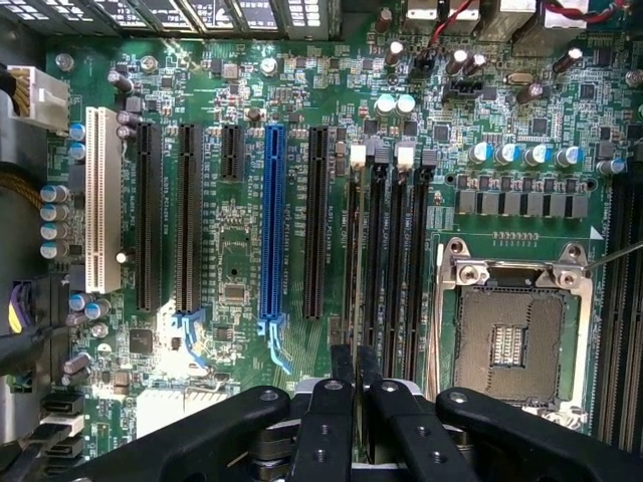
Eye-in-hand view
(1) does the camera sit more than 9 centimeters from point (219, 392)
Solution: yes
(2) Let me know the depth of point (433, 338). Report lengths in cm.
Solution: 19.1
(3) Distance of point (365, 82) from the lens (cm)?
Solution: 18.5
(4) what's the real distance point (219, 392) to point (365, 82)
Report lengths in cm.
Solution: 16.7
